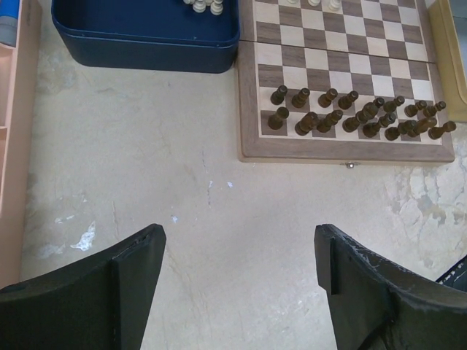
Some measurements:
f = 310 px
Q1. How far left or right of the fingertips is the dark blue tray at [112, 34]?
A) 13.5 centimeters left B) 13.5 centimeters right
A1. A

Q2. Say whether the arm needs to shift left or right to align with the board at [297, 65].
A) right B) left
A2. A

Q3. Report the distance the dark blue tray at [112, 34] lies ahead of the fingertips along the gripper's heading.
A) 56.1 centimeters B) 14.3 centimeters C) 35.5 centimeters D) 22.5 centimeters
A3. D

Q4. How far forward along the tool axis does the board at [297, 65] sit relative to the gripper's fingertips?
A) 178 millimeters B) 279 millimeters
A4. B

